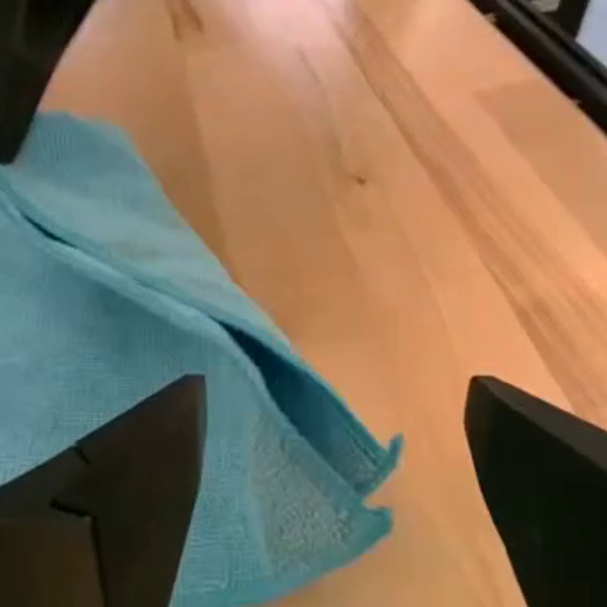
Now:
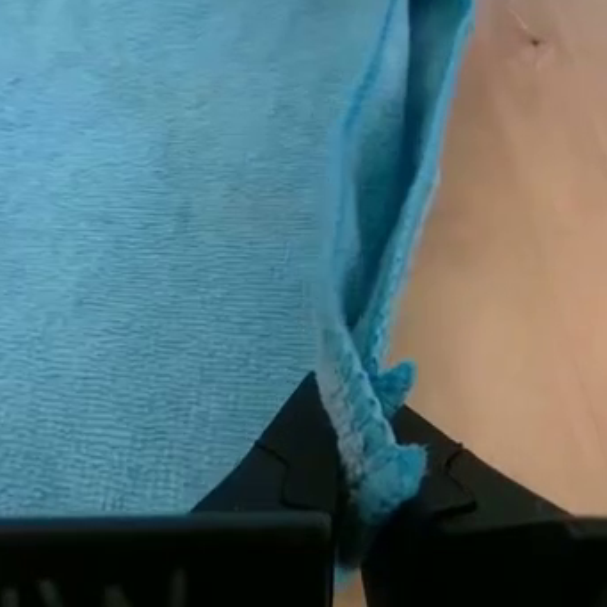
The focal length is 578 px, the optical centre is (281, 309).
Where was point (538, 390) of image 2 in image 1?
[392, 420]
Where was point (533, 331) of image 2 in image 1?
[384, 382]
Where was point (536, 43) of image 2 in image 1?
[362, 182]
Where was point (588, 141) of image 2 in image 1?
[404, 247]
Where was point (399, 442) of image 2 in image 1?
on the gripper
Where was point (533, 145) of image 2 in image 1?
[368, 254]
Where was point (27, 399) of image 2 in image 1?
hidden
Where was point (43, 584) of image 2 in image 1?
on the gripper
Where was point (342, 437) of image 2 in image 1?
on the gripper
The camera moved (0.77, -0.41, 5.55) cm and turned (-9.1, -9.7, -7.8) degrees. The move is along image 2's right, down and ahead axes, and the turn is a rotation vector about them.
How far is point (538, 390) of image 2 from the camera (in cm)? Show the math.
In image 1: (392, 420)
Lens distortion: small
Corrected for the turn = (392, 420) rotated by (9.1, 9.7, 7.8) degrees = (484, 351)
Shift in x = 484 - 538 = -54 px
Pixels from centre = 484 - 281 = 203 px
Depth = (focal length × move right - pixels from centre × move ahead) / shift = (578 × 0.77 - 203 × 5.55) / (-54) = (445.06 - 1126.65) / (-54) = -681.59 / (-54) = 12.6 cm
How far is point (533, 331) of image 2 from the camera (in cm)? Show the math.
In image 1: (384, 382)
Lens distortion: small
Corrected for the turn = (384, 382) rotated by (9.1, 9.7, 7.8) degrees = (482, 312)
Shift in x = 482 - 533 = -51 px
Pixels from centre = 482 - 281 = 201 px
Depth = (focal length × move right - pixels from centre × move ahead) / shift = (578 × 0.77 - 201 × 5.55) / (-51) = (445.06 - 1115.55) / (-51) = -670.49 / (-51) = 13.1 cm
